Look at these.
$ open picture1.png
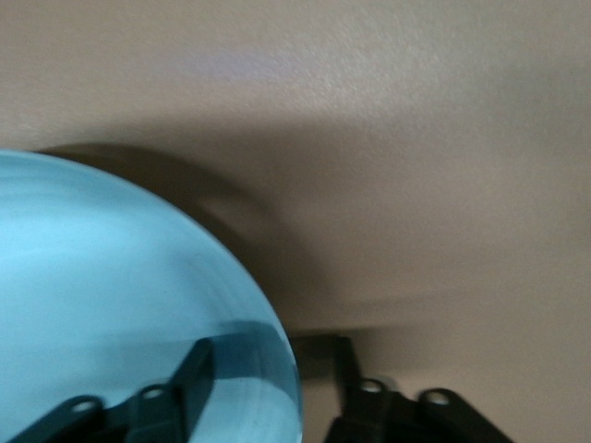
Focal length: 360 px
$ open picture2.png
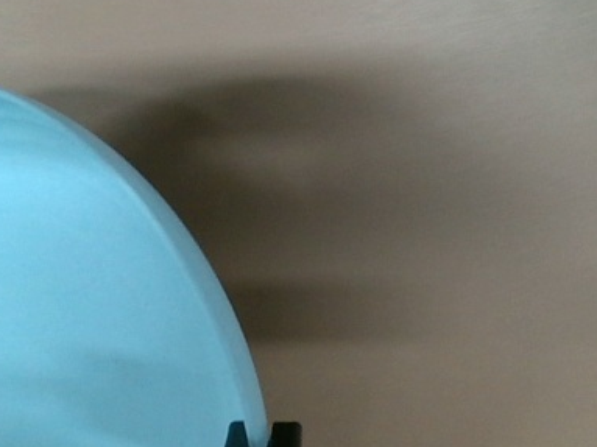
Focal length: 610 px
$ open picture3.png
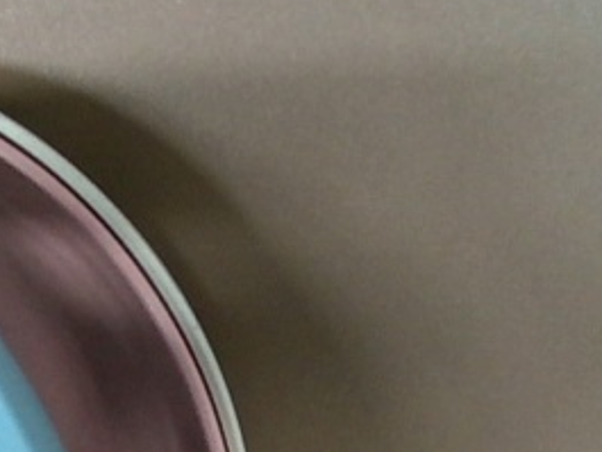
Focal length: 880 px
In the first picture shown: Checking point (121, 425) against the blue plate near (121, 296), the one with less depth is point (121, 425).
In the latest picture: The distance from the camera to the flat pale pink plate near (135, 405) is 17 cm.
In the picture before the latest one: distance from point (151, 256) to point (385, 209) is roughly 12 cm
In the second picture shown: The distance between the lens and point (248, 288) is 27 cm.
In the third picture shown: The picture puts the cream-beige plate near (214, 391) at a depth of 17 cm.
